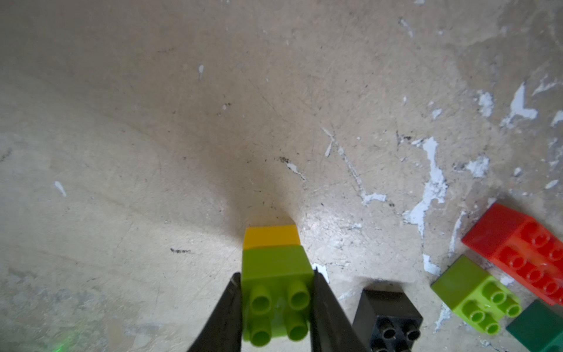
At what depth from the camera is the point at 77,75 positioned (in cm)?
9.9

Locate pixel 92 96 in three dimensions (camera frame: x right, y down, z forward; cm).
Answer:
(-9.6, -3.7, 10.1)

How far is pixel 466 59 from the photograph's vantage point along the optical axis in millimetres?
105

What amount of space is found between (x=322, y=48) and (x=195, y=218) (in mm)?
114

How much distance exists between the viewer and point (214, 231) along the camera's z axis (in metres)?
0.123

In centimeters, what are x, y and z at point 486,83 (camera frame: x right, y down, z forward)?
(11.5, -4.7, 10.9)

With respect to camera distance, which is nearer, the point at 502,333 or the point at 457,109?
the point at 457,109

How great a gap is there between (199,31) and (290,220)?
10.7cm

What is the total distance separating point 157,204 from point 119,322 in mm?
91

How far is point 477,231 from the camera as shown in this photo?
5.02 inches

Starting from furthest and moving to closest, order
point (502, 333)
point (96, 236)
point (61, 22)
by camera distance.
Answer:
point (502, 333)
point (96, 236)
point (61, 22)

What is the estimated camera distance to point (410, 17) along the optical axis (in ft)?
0.326

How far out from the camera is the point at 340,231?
127 mm

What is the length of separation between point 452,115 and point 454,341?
168 millimetres

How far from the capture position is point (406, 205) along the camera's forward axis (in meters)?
0.125

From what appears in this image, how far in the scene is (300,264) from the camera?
0.090 m

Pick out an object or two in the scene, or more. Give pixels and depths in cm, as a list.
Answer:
- held lime brick [276,304]: 8.4 cm
- joined yellow brick [271,236]: 11.3 cm

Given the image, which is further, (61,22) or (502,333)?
(502,333)
